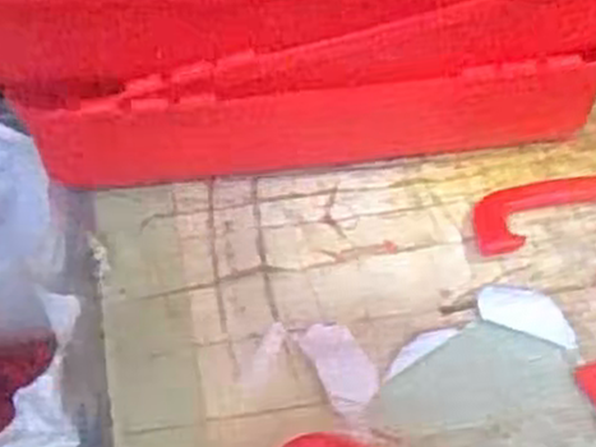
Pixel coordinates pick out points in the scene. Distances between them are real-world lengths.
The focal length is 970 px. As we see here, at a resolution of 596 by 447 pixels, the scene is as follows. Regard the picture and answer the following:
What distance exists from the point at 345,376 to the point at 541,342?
10.6 cm

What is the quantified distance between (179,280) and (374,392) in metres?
0.131

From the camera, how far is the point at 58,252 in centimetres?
57.2

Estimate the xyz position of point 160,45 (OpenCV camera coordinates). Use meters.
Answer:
(-0.068, -0.089, 0.488)

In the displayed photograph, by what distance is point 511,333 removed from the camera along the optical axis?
0.493 metres

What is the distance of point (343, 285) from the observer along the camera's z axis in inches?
20.56

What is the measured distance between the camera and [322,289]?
0.521m

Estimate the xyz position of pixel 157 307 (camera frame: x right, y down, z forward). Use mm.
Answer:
(-74, 44, 518)

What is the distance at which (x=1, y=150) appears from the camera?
79.4 cm

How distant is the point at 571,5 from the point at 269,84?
163 millimetres

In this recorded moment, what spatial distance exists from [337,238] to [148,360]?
128 millimetres

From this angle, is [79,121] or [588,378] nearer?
[588,378]

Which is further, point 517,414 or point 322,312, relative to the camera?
point 322,312

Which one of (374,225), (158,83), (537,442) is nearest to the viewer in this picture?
(537,442)

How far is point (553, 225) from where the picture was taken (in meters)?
0.552

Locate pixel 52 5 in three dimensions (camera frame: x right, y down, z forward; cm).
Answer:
(-11.8, -10.5, 47.4)

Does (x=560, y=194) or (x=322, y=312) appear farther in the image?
(x=560, y=194)

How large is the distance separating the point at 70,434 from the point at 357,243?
184mm

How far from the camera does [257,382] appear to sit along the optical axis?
1.565ft

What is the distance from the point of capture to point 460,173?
23.00 inches

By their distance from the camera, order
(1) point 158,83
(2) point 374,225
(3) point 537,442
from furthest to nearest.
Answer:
(2) point 374,225 → (1) point 158,83 → (3) point 537,442

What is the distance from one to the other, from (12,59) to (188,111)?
0.300ft

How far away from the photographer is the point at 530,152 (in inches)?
23.36
